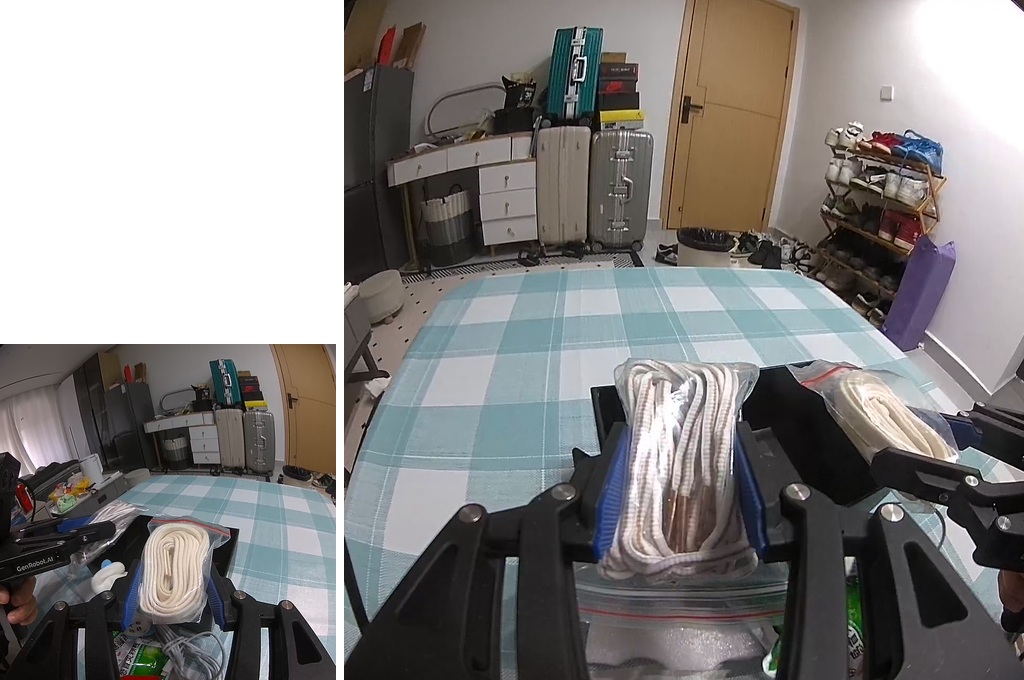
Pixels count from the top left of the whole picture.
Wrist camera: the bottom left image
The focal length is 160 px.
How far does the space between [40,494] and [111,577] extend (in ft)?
5.873

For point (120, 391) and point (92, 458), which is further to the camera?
point (120, 391)

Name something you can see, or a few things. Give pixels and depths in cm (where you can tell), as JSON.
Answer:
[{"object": "green printed packet", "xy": [143, 661], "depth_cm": 11.9}, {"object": "black tray", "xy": [135, 536]}, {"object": "coiled grey cable", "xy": [191, 657]}]

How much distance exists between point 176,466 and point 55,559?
2128 millimetres

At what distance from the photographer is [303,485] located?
82.7cm

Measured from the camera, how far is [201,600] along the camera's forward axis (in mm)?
92

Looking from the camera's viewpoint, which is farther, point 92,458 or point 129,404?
point 129,404

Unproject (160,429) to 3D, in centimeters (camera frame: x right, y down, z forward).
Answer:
(-10.6, -107.5, 195.0)

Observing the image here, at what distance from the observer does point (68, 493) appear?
0.892 m

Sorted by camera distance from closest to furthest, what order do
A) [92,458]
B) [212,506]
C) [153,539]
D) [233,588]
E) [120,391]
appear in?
1. [233,588]
2. [153,539]
3. [212,506]
4. [92,458]
5. [120,391]

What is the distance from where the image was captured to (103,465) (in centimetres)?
286.4

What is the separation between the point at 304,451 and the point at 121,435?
264.3 centimetres

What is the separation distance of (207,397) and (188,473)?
0.989 m

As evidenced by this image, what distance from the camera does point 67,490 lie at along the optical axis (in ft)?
3.078

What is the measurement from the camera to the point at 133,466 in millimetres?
2461

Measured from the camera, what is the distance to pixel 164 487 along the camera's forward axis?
0.548m

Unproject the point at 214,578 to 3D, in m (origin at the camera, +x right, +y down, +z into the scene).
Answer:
(0.028, 0.039, 0.089)

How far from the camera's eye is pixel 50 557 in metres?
0.098
